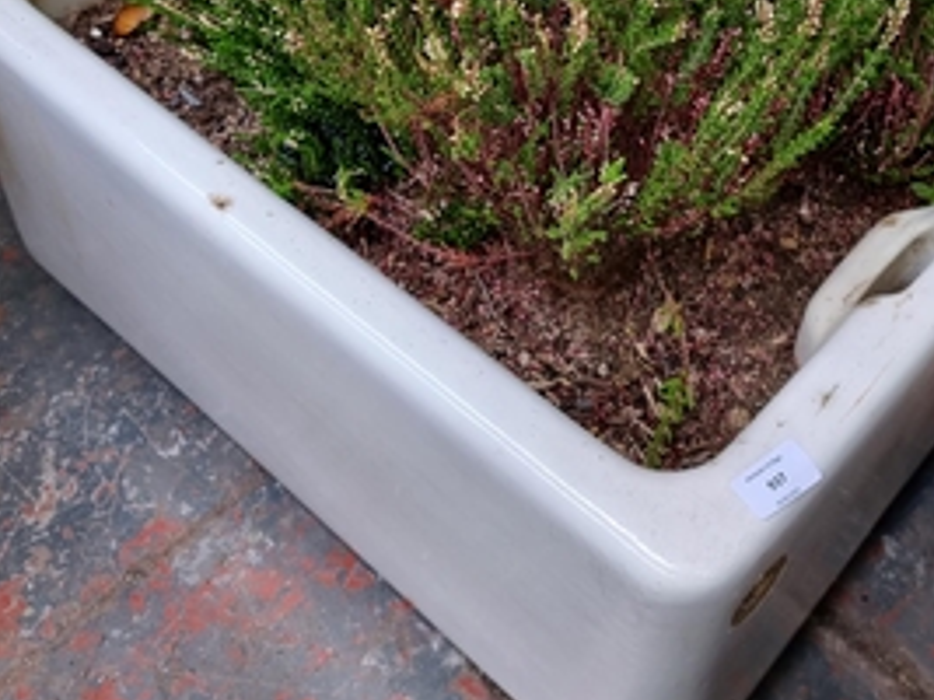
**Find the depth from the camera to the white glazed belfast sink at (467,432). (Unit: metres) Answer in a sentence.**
It's 1.03 m away.

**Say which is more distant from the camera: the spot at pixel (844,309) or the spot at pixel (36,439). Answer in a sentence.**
I think the spot at pixel (36,439).

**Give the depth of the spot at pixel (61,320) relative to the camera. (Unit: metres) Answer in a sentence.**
The camera is 1.39 m from the spot at pixel (61,320).

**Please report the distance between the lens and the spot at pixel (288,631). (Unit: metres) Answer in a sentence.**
It's 1.24 m away.

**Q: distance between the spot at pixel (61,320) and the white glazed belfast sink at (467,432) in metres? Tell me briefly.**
Around 0.48 m.

